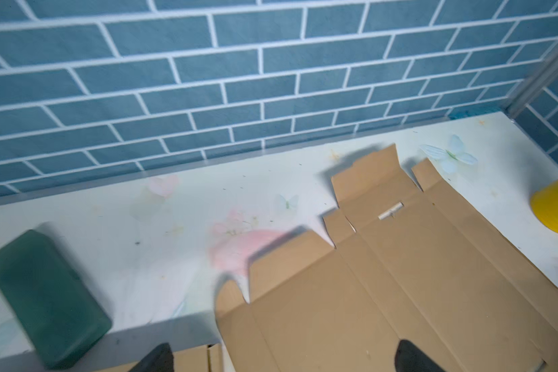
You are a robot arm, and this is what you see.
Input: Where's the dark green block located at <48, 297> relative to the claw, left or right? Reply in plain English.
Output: To reach the dark green block located at <48, 297>, the hand has to go left.
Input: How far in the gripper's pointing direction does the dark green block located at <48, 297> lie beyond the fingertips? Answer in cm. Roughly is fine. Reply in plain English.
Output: Looking down the gripper's axis, the fingertips are behind the dark green block located at <48, 297> by 17cm.
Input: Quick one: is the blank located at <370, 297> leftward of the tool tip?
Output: nope
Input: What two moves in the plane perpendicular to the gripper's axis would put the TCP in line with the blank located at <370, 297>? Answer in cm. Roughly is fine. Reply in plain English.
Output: To line the gripper up with the blank located at <370, 297> in its own frame, it should move 14cm to the right and 16cm down.
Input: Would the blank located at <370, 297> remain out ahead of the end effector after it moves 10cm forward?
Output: yep
